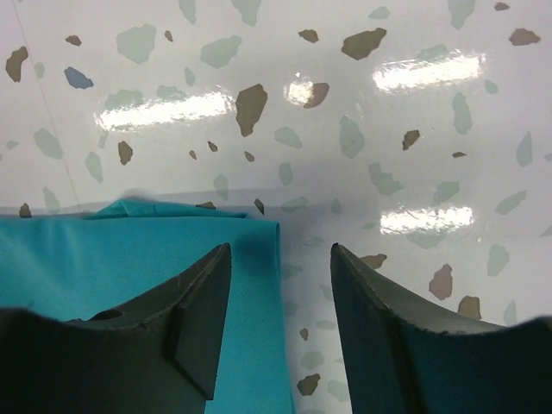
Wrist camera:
The surface at (77, 231) or the surface at (473, 43): which one is nearer the camera?
Options: the surface at (473, 43) | the surface at (77, 231)
the surface at (473, 43)
what depth is the surface at (56, 31) at
Options: 166 mm | 104 mm | 65 mm | 41 mm
166 mm
Does the camera see the surface at (129, 267) at a greater distance than the surface at (471, 128)?
Options: Yes | No
Yes
